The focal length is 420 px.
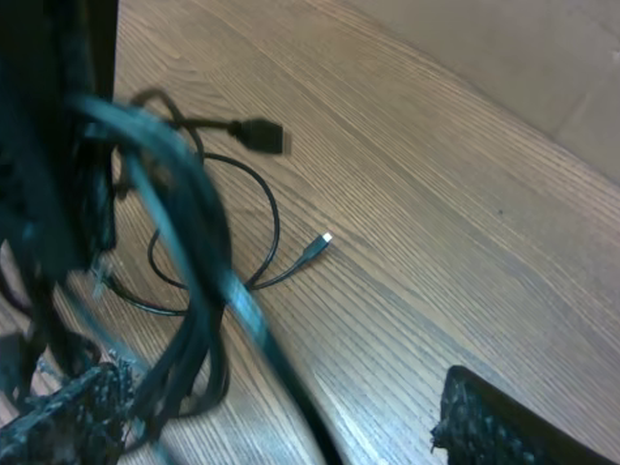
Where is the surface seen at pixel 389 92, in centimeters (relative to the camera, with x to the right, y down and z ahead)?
(9.8, -17.5, 53.0)

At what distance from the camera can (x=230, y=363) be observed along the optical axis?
36.1 centimetres

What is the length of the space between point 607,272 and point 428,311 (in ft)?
0.584

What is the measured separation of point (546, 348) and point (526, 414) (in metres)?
0.350

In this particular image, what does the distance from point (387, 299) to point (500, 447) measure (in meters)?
0.323

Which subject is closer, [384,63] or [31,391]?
[31,391]

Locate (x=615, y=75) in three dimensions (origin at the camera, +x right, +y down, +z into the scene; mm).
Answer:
(289, -149, 411)

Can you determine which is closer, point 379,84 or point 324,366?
point 324,366

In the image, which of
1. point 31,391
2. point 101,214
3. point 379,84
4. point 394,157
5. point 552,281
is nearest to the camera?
point 101,214

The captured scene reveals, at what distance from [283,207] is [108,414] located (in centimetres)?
36.8

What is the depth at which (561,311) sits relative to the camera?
0.390 m

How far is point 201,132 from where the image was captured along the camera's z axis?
0.493 m

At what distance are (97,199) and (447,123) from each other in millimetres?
467

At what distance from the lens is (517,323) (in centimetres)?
38.3

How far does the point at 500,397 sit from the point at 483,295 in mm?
343

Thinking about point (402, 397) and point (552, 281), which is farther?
point (552, 281)

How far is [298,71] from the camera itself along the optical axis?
549 mm

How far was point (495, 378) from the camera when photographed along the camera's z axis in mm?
359

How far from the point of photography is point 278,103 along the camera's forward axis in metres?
0.518

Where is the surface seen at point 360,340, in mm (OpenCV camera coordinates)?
(44, 94, 373)

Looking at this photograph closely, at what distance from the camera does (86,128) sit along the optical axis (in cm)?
9.6

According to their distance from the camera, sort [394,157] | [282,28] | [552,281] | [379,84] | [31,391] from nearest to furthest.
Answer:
[31,391] → [552,281] → [394,157] → [379,84] → [282,28]

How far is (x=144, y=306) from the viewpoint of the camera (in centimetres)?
38.5
